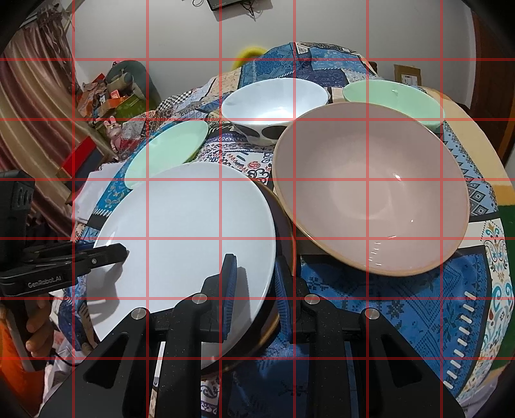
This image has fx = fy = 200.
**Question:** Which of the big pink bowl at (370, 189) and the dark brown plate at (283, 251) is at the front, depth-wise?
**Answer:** The dark brown plate.

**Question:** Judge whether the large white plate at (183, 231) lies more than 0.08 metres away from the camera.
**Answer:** Yes.

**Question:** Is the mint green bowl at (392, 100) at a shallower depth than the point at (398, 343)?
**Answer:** No.

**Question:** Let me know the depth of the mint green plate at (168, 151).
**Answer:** 0.344 metres.

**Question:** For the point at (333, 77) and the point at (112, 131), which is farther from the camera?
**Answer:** The point at (112, 131).

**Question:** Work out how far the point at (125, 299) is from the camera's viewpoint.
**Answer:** 0.140 metres.

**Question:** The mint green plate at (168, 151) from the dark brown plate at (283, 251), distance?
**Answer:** 0.316 metres.

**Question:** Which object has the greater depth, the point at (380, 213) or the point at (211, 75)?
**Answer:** The point at (211, 75).

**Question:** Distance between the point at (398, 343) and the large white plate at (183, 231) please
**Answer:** 0.173 metres.

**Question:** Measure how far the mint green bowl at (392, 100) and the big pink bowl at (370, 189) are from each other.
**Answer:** 0.195 metres.

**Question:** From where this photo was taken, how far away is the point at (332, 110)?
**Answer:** 0.155 metres.

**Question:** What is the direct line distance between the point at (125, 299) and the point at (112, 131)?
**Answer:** 1.087 metres.

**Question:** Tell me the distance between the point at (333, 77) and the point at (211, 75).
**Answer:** 1.328 metres.

